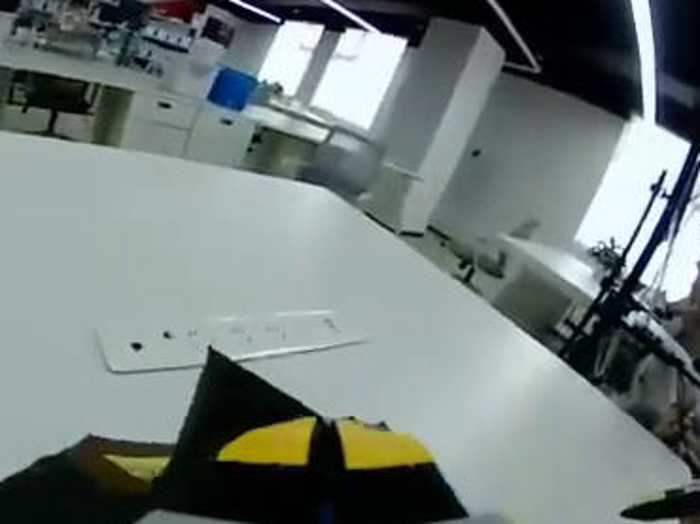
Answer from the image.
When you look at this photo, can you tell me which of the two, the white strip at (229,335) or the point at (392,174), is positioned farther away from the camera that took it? It would be the point at (392,174).
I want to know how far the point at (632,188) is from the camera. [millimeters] 3834 millimeters or so.
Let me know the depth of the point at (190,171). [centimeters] 77.0 centimeters, roughly.
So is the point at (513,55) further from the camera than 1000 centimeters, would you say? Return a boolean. false
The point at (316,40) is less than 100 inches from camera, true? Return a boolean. false
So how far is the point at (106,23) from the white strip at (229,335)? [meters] They're about 6.110 meters apart.
